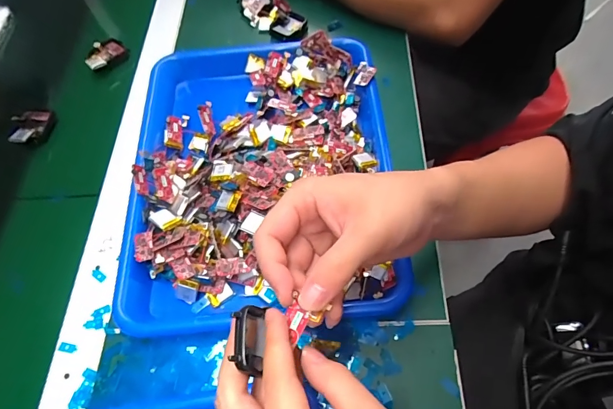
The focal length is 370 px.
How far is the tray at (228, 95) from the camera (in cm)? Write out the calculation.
Endpoints: (116, 276), (414, 276)
Actual size ≈ 29.0 cm
Apparent size = 414 − 116 = 298 px
Distance from the camera = focal length × actual size / apparent size = 370 × 29.0 / 298 = 36.0 cm
